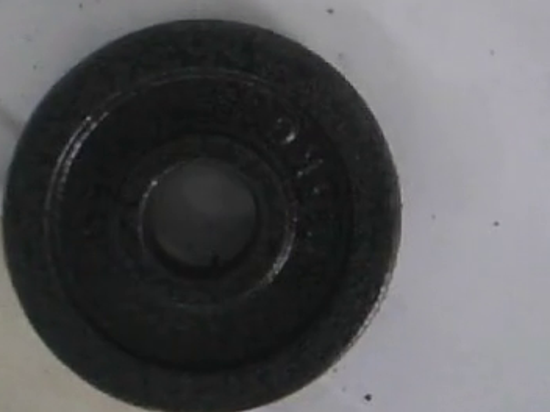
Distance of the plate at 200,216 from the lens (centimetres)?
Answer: 19.2cm
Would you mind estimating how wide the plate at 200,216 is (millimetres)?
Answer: 92mm
